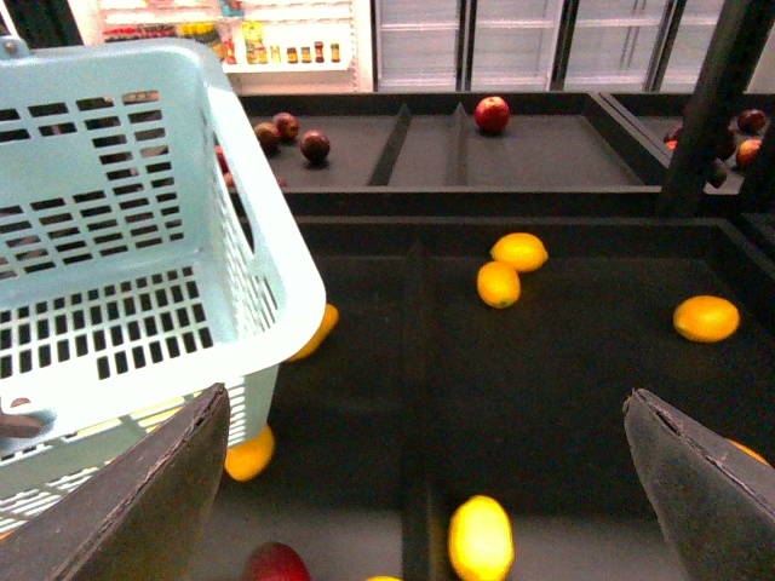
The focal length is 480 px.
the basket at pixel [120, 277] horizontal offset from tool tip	left by 0.26 meters
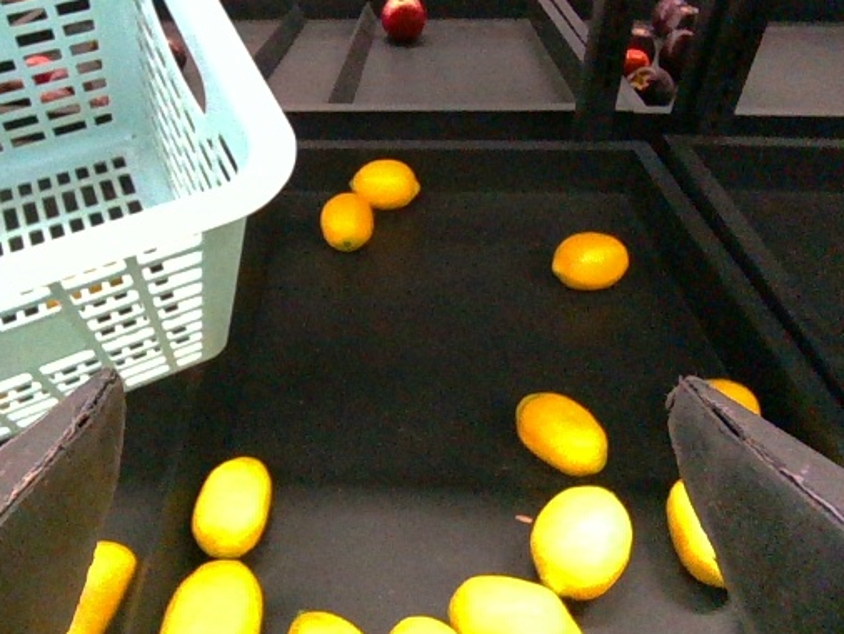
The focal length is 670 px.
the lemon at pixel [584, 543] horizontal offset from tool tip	right by 0.16 meters
